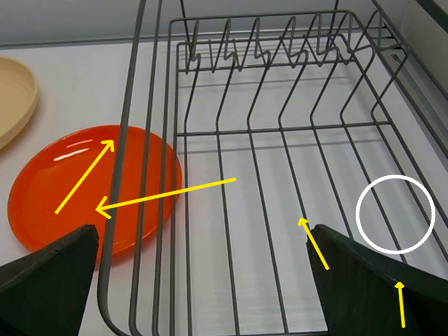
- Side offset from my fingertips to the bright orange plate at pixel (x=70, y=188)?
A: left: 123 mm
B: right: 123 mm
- A
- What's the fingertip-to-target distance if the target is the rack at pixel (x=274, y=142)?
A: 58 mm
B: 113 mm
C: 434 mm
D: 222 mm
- D
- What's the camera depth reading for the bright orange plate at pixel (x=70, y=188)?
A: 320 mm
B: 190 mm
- A
